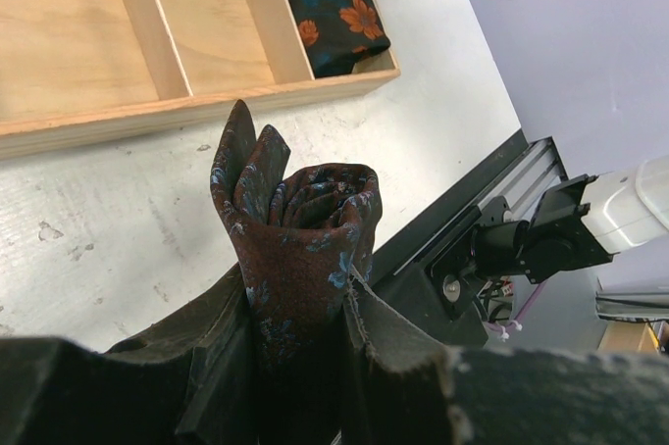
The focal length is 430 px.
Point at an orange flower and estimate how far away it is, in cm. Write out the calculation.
Location: (360, 16)
Opposite edges: (350, 7), (377, 35)
Size in pixels = sqrt((377 - 350)^2 + (35 - 7)^2) = 39 px
Actual size ≈ 3.4 cm
Depth = focal length * actual size / size in pixels = 430 * 3.4 / 39 = 37.5 cm
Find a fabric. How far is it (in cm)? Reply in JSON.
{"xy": [332, 2], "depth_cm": 36.1}
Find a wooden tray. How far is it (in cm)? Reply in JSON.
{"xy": [51, 63], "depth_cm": 27.2}
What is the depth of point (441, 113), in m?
0.531
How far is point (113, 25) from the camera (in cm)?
29.9
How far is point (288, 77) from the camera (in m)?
0.366
